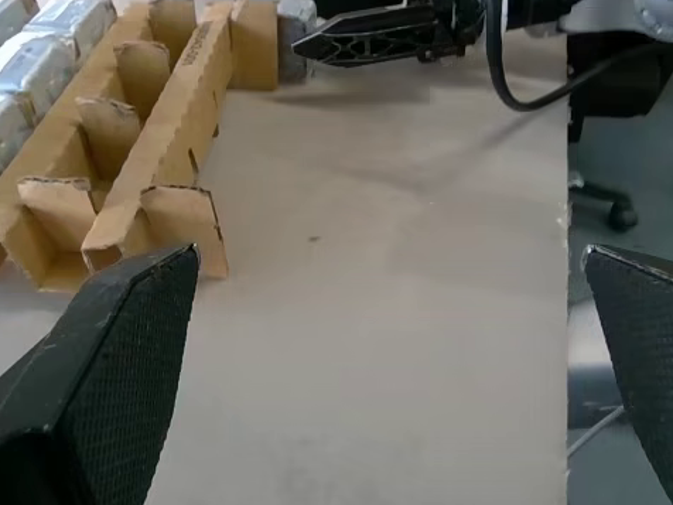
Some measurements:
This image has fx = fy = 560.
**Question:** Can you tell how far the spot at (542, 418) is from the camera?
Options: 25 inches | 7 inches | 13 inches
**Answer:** 7 inches

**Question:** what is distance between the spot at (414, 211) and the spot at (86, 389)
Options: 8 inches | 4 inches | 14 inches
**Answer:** 8 inches

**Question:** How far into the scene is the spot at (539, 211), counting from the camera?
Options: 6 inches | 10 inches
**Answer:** 10 inches

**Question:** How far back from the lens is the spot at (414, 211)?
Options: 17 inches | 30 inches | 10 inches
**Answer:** 10 inches

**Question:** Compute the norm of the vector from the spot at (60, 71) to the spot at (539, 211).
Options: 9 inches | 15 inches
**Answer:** 9 inches

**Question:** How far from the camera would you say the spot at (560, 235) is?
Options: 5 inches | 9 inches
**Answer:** 9 inches

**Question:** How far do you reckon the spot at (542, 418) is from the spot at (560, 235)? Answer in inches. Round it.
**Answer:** 3 inches

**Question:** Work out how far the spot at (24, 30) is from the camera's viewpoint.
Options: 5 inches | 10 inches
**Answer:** 10 inches

